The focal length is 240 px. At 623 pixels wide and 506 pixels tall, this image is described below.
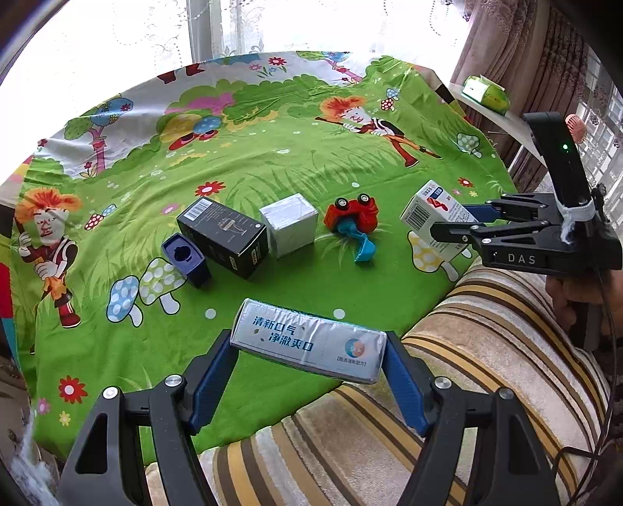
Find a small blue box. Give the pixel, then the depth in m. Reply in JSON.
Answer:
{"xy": [186, 259], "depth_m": 0.201}

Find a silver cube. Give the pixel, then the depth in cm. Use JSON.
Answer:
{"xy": [289, 224], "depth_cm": 20.1}

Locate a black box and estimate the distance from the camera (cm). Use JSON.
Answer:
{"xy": [224, 235], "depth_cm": 19.3}

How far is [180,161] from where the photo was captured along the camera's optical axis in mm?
325

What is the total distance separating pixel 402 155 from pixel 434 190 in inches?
7.65

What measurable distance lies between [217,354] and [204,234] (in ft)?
0.43

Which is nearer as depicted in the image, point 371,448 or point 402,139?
point 371,448

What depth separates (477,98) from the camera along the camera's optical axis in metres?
0.42

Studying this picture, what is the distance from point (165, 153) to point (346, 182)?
1.045ft

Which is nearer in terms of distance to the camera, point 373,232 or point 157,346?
point 157,346

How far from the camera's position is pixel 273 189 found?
0.28m

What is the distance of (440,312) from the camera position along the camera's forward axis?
0.18 metres

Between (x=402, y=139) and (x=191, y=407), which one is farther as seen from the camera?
(x=402, y=139)

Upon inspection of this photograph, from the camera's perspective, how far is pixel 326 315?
0.662 feet

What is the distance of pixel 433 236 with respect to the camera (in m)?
0.20

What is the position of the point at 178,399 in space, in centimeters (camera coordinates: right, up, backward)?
(-4.5, -4.5, -6.6)

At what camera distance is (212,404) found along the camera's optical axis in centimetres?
7.7

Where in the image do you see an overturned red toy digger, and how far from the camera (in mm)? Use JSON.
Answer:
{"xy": [352, 222], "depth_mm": 230}

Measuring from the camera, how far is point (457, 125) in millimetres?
366

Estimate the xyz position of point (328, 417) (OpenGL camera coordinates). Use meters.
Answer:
(0.013, -0.091, -0.127)

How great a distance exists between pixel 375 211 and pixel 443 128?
1.187 ft

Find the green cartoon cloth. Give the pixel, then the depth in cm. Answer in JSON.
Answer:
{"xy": [273, 163], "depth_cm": 31.4}

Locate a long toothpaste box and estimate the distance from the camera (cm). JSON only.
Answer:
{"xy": [308, 346], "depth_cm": 10.1}
